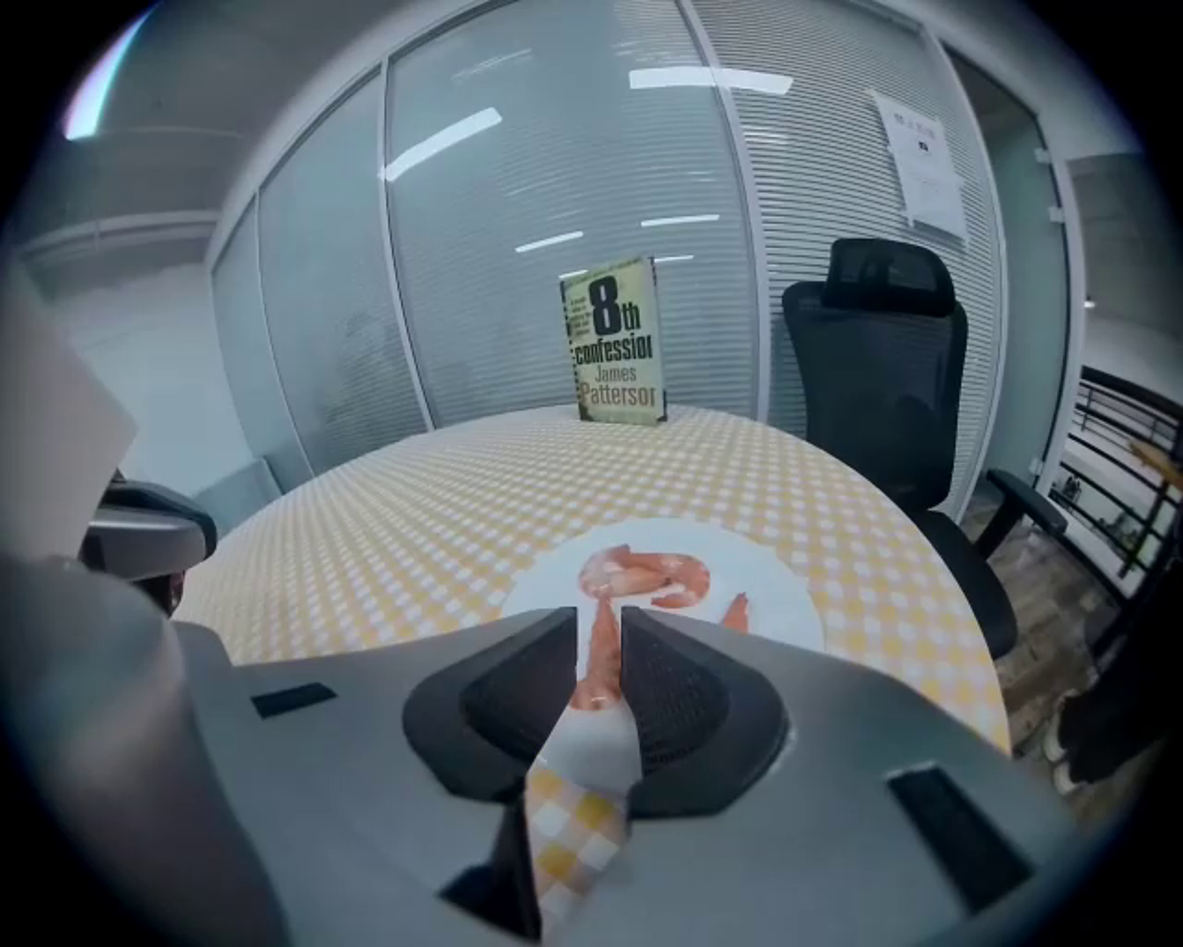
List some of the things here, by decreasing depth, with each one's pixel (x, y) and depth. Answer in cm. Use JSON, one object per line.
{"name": "book", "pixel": [612, 317], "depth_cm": 39.1}
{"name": "pink shrimp", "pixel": [607, 574], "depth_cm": 15.4}
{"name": "pink shrimp", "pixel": [690, 572], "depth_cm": 14.4}
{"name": "white plate", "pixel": [729, 592], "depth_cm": 12.7}
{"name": "pink shrimp", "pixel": [736, 616], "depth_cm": 11.4}
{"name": "pink shrimp", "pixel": [599, 688], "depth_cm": 9.7}

